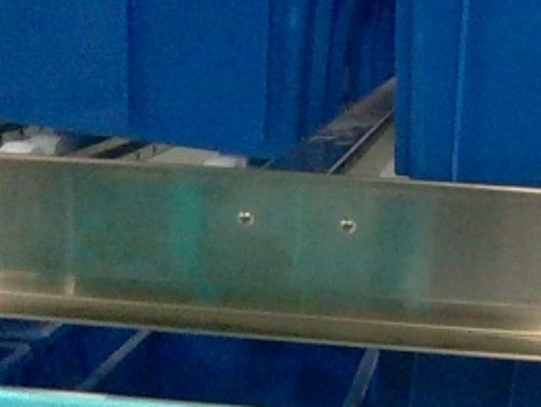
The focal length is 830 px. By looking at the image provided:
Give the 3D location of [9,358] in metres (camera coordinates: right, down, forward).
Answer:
(-0.346, 0.213, 1.188)

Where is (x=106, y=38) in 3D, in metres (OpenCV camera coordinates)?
(-0.112, -0.115, 0.640)

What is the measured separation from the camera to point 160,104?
648mm

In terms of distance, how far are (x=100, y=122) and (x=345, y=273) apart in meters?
0.280

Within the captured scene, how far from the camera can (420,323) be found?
0.457 m

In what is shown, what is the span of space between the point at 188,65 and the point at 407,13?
0.227m

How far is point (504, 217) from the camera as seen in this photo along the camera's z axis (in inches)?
16.61

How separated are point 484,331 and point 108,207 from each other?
22.1 centimetres

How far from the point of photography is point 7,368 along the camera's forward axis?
1168 mm

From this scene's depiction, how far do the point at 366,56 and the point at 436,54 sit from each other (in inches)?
10.92

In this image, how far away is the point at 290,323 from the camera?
481 millimetres

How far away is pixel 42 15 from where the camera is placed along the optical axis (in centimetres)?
64.8

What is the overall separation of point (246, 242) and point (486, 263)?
13.4 cm

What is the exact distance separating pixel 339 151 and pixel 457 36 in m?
0.148

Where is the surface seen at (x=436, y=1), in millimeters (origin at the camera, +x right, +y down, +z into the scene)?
(85, -103, 430)

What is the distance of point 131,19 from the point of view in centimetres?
63.0

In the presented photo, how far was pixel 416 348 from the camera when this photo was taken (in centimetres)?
45.0

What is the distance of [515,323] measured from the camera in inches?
17.31
